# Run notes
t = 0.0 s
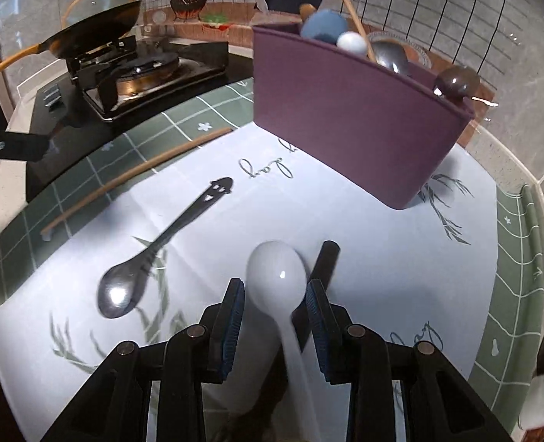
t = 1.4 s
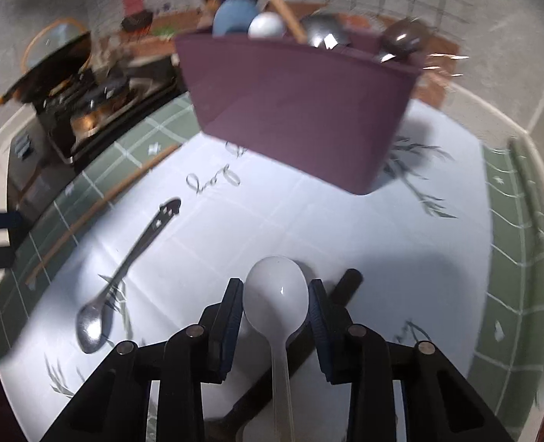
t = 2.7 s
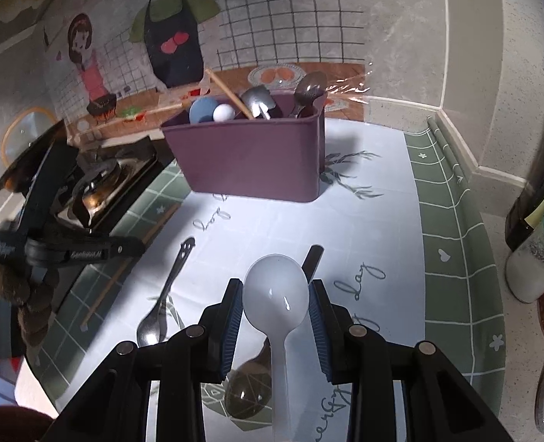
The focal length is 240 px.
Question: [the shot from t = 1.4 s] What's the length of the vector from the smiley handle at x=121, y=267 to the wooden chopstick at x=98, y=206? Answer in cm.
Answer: 7.7 centimetres.

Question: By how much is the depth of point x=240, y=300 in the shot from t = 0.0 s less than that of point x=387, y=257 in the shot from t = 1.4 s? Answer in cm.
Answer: 3.5 centimetres.

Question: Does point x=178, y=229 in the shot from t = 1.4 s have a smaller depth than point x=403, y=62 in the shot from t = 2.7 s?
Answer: Yes.

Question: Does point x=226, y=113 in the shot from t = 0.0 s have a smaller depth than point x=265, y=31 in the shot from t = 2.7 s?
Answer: Yes.

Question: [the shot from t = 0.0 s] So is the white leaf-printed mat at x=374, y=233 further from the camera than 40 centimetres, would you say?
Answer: No.

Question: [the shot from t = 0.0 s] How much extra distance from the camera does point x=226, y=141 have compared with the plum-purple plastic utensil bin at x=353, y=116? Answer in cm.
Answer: 6.0 centimetres.

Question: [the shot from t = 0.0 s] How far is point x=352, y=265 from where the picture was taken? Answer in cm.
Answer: 15.0 centimetres.

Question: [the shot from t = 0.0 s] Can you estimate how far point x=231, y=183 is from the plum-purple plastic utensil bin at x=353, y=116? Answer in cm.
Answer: 10.7 centimetres.

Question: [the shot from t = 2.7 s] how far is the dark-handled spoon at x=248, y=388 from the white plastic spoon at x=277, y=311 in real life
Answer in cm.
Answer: 7.4 centimetres.

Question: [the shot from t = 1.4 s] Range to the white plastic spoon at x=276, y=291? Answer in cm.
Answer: 11.9 centimetres.

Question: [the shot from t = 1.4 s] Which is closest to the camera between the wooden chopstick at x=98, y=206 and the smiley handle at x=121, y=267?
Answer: The smiley handle.

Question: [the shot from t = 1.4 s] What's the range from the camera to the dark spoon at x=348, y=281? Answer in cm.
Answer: 13.5 centimetres.

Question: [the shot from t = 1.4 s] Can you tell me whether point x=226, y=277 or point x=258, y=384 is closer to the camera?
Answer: Point x=258, y=384.

